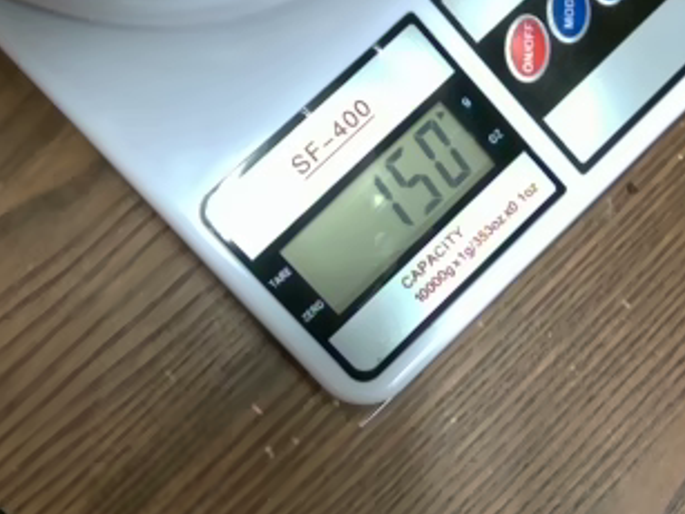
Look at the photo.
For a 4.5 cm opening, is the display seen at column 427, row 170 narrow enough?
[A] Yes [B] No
A
